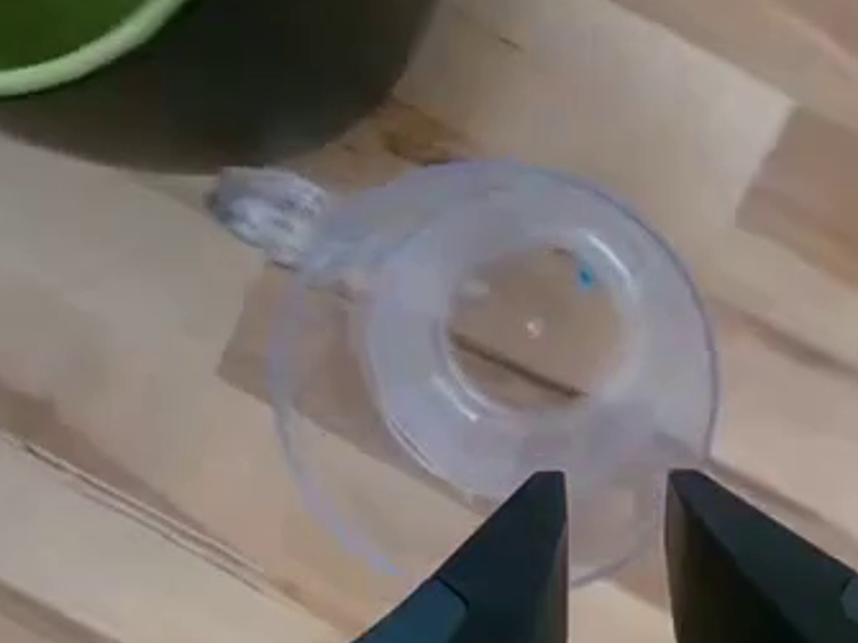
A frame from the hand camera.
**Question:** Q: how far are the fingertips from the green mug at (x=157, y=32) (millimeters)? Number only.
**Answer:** 87

